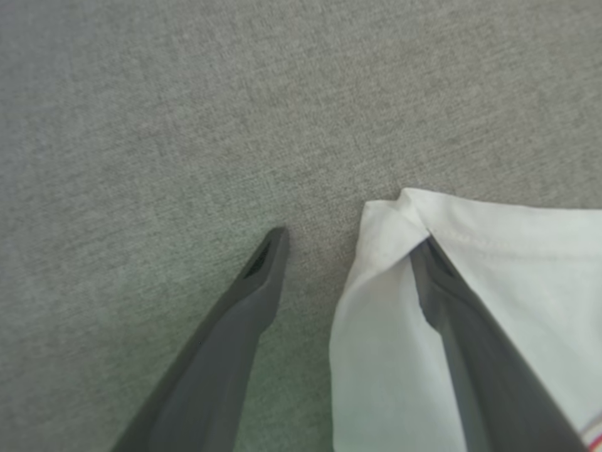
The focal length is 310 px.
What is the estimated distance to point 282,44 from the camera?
0.096 m

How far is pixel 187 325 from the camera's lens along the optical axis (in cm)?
9.8

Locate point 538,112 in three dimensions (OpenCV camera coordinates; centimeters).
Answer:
(7.9, -3.8, 9.1)

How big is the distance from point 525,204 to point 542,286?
0.090 feet

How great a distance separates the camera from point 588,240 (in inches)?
3.53

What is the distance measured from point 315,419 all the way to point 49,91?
13.3 cm

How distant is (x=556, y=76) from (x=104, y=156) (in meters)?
0.150

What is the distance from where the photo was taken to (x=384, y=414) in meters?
0.095

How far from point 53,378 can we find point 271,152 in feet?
0.320

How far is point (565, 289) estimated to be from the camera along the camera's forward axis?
0.296ft

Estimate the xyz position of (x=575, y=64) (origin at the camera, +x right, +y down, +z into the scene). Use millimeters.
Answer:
(94, -56, 91)

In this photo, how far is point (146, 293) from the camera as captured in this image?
0.324ft

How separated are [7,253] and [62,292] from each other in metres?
0.021

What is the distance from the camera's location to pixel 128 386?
0.329 ft

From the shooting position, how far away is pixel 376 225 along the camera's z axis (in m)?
0.093

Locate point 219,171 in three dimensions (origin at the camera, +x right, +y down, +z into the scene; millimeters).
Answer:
(-25, -17, 97)

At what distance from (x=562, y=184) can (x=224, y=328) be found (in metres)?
0.112

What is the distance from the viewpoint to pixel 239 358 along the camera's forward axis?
0.072m
